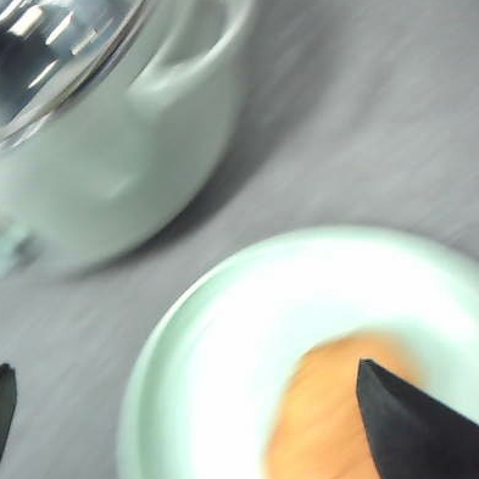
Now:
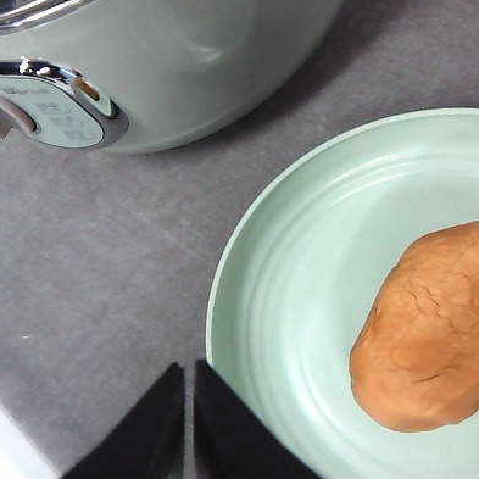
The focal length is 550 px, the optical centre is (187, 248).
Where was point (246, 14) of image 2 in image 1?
[146, 155]
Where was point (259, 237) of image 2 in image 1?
[173, 349]
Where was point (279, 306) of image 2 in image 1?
[196, 415]
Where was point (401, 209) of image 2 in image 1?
[298, 316]
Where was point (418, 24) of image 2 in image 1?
[299, 152]
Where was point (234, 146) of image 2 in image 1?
[147, 261]
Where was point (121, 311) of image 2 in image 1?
[42, 431]
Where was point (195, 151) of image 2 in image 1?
[110, 267]
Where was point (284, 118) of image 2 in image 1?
[190, 234]
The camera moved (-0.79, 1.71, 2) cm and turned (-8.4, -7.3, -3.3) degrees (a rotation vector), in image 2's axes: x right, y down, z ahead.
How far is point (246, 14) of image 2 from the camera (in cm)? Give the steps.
In image 1: (146, 155)
Lens distortion: small
With the camera's turn undone = (146, 155) rotated by (8.4, 7.3, 3.3) degrees = (224, 69)
Disparity in y = 69 - 14 = 55 px
Pixels from centre = 69 - 248 = -179 px
Depth = (focal length * move down - pixels from centre * move ahead) / disparity = (550 * 1.71 - (-179) * 2) / 55 = (940.5 - (-358)) / 55 = 1298.5 / 55 = 23.6 cm
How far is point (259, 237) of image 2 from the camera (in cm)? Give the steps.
In image 1: (173, 349)
Lens distortion: small
With the camera's turn undone = (173, 349) rotated by (8.4, 7.3, 3.3) degrees = (240, 269)
Disparity in y = 269 - 237 = 32 px
Pixels from centre = 269 - 248 = 21 px
Depth = (focal length * move down - pixels from centre * move ahead) / disparity = (550 * 1.71 - 21 * 2) / 32 = (940.5 - 42) / 32 = 898.5 / 32 = 28.1 cm
